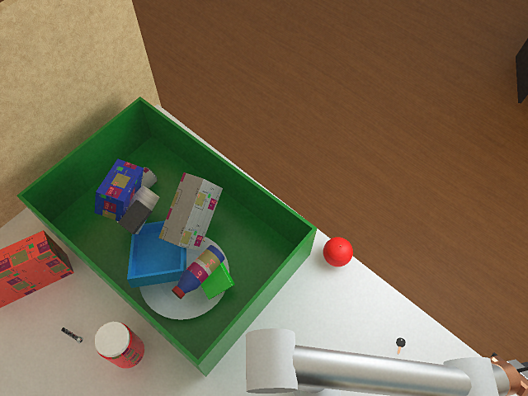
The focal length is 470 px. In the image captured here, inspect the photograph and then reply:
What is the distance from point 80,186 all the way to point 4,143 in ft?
0.761

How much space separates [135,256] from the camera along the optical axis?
3.900 ft

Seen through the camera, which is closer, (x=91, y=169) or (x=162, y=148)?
(x=91, y=169)

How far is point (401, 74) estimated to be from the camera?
7.802 feet

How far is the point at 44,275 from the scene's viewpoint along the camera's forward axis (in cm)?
115.5

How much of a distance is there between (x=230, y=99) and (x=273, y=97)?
208 mm

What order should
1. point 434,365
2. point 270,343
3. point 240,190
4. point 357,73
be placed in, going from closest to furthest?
point 270,343 → point 434,365 → point 240,190 → point 357,73

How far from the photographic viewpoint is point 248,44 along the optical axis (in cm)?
245.9

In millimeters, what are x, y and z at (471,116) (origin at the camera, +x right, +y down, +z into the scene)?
(990, -388, 2260)

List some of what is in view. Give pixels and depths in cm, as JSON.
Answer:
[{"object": "bottle", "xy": [199, 271], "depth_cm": 108.5}, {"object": "jar", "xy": [119, 345], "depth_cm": 99.1}]

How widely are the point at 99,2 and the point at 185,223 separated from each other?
21.24 inches

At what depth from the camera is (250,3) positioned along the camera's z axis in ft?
8.541

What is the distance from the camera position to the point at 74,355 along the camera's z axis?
112.6 cm

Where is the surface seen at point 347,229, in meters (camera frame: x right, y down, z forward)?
(0.349, 0.132, 1.975)

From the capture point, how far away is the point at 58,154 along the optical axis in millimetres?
1280

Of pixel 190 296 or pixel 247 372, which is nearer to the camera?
pixel 247 372

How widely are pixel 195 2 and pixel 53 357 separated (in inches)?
81.85

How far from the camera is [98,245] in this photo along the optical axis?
1.255m
